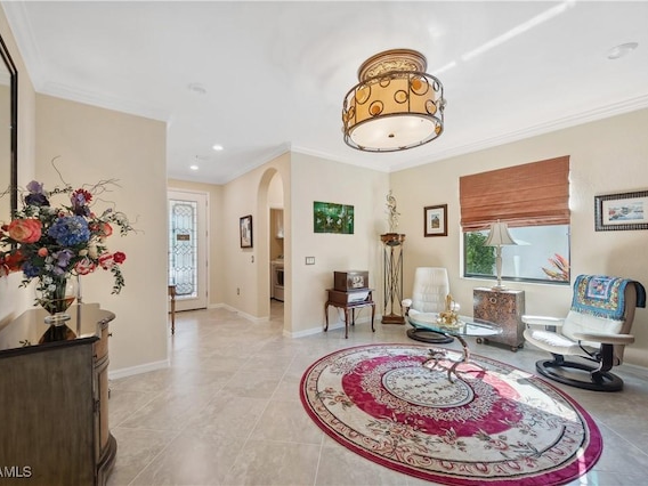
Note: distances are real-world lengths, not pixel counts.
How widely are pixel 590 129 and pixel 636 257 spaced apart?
146 cm

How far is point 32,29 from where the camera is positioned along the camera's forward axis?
196 cm

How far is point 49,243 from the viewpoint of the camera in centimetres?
151

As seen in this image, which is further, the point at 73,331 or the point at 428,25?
the point at 428,25

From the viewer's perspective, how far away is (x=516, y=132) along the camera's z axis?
12.5 ft

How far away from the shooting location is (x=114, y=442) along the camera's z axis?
1.79 metres

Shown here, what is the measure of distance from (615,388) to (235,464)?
329cm

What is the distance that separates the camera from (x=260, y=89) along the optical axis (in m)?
2.74

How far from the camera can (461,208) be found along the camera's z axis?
443 centimetres

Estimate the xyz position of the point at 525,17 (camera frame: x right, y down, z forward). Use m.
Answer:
(1.33, -1.49, 1.95)

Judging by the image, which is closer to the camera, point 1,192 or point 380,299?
point 1,192

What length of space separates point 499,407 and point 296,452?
1679mm

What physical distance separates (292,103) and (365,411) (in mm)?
2962

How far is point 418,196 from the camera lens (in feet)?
16.5

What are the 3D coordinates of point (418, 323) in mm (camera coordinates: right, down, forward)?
(1075, 922, 3353)

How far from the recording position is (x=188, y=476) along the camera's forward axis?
1.67 meters

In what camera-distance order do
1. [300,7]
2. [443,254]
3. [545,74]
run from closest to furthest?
[300,7]
[545,74]
[443,254]

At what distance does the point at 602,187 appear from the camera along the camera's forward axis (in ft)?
10.6

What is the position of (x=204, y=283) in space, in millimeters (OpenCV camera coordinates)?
(-2570, 871, 6194)

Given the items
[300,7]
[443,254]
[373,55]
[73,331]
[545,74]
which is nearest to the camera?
[73,331]

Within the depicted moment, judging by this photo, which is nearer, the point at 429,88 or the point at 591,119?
the point at 429,88

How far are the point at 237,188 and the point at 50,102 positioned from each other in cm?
326

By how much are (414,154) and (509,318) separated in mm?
2785
